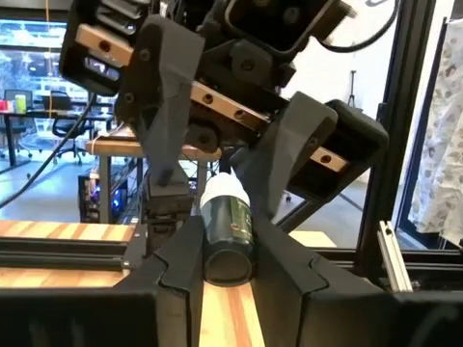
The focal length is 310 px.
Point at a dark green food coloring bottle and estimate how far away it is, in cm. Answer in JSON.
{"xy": [227, 231], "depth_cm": 8.8}
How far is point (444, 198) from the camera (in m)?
2.27
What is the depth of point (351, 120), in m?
0.17
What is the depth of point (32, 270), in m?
0.52
